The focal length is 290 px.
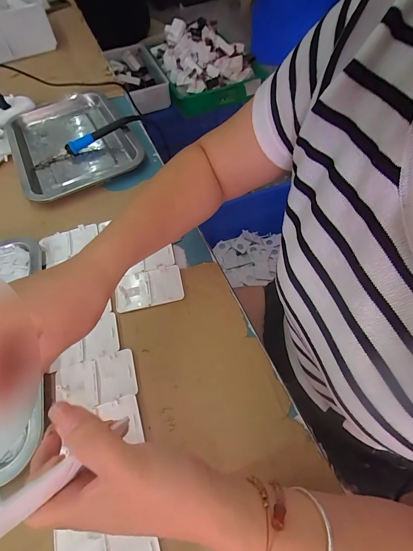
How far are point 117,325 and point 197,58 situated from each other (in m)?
1.425

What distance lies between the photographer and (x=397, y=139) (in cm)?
18.6

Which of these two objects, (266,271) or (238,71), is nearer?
(266,271)

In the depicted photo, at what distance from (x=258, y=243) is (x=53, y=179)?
828 mm

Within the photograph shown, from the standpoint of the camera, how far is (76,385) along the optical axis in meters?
0.321

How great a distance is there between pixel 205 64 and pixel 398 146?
1.423m

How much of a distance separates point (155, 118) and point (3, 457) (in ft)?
4.834

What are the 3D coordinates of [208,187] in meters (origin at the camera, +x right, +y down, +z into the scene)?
(0.002, -0.098, 0.323)

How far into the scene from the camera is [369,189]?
0.658 ft

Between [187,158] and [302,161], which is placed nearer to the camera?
[302,161]

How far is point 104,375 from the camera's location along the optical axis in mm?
321

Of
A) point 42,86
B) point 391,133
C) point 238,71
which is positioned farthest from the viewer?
point 238,71

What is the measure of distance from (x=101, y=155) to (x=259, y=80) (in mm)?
1099

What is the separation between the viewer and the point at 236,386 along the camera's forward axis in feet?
1.011

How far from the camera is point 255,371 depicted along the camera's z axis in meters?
0.314

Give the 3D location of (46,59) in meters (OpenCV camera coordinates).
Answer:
(-0.454, -0.613, 0.824)

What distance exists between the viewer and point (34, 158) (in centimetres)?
55.9

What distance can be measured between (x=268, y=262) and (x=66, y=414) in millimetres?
987

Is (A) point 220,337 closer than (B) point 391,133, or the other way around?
(B) point 391,133

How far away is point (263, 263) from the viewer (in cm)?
110.0

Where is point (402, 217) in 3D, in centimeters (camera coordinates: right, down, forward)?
(12.7, -3.7, 18.7)

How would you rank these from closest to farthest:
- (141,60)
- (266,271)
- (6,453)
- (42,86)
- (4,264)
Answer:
(6,453) < (4,264) < (42,86) < (266,271) < (141,60)

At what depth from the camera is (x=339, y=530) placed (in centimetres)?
19.1
